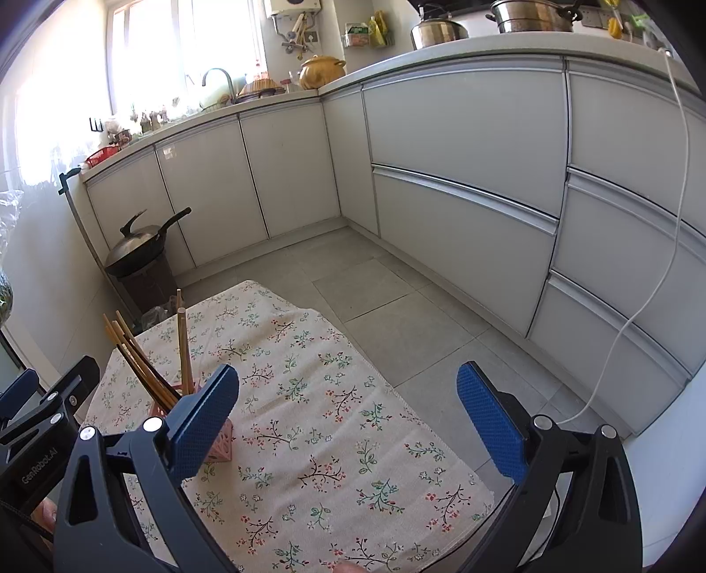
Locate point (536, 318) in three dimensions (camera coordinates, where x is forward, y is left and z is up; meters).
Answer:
(0.539, -0.452, -0.064)

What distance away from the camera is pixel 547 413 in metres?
0.487

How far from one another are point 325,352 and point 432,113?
0.634 meters

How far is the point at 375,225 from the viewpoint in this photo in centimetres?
114.1

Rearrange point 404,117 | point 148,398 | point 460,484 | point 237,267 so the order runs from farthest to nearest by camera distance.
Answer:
point 237,267 > point 404,117 > point 148,398 > point 460,484

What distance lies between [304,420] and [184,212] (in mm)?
812

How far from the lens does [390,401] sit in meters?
0.348

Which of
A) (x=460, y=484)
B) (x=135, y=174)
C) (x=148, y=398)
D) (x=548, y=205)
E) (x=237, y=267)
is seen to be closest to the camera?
(x=460, y=484)

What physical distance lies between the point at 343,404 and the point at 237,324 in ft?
0.939

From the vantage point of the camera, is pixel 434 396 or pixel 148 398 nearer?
pixel 148 398

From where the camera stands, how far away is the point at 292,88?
1.259m

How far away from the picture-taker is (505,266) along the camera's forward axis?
583 mm

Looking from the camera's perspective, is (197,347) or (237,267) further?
(237,267)

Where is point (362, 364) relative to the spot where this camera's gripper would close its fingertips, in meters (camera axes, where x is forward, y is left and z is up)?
(0.280, -0.020, -0.076)

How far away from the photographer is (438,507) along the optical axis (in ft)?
0.702

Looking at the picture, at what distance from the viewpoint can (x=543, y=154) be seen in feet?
1.198

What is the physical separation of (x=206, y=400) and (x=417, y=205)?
85.0 cm

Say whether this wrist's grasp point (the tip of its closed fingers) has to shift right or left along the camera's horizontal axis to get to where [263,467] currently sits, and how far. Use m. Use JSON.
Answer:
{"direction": "left", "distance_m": 0.109}

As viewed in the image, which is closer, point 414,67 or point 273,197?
point 414,67

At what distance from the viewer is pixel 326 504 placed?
240mm

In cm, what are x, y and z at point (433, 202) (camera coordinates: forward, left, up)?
(73.9, -24.9, 26.1)

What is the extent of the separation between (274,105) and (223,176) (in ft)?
1.326

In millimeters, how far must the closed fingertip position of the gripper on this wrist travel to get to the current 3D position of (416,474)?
228

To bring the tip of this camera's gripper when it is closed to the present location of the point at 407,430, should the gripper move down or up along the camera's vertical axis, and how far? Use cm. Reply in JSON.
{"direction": "down", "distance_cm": 13.9}

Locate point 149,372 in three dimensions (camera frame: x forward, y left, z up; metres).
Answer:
(0.269, 0.255, -0.105)

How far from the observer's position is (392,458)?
278mm

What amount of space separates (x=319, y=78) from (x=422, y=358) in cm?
122.4
